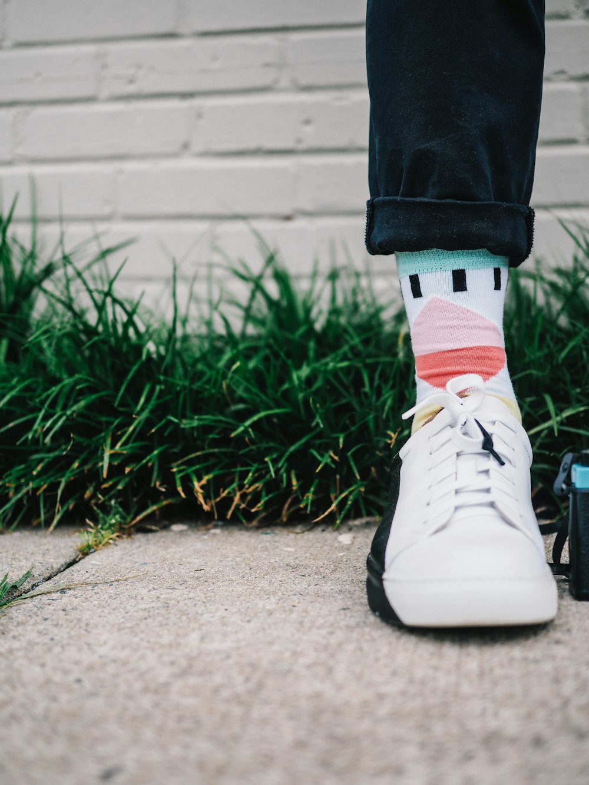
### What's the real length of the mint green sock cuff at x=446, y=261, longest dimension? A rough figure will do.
around 7 cm

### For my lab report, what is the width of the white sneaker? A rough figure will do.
around 9 cm

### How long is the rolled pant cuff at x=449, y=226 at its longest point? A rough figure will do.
around 11 cm

